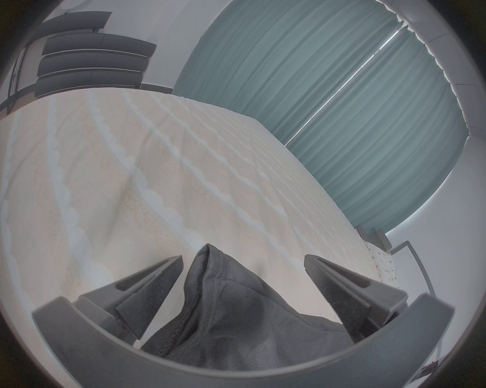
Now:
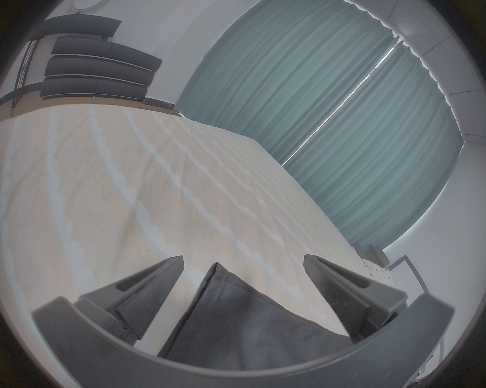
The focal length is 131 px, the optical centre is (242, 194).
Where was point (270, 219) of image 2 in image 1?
[272, 191]
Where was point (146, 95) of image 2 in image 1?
[142, 81]
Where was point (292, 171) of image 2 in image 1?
[296, 151]
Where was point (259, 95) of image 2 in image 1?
[259, 74]
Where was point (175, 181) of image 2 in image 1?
[174, 151]
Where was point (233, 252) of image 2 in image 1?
[234, 219]
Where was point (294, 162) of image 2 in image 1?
[298, 141]
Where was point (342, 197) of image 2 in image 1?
[345, 178]
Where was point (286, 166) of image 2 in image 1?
[289, 145]
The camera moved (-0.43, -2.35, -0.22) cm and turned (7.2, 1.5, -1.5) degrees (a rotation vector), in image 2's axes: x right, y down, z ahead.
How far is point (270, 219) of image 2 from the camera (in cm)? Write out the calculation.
Same point in image 1: (272, 191)
Lens distortion: small
Corrected for the turn = (272, 191) rotated by (-7.2, -1.5, 1.5) degrees = (268, 208)
Shift in y = 208 - 219 = -11 px
Pixels from centre = 208 - 194 = 14 px
Depth = (focal length * move down - pixels from centre * move ahead) / shift = (131 * (-2.35) - 14 * (-0.22)) / (-11) = (-307.85 - (-3.08)) / (-11) = -304.77 / (-11) = 27.7 cm
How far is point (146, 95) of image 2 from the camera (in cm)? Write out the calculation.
Same point in image 1: (142, 81)
Lens distortion: too large to triangulate
Depth ≈ 112.8 cm
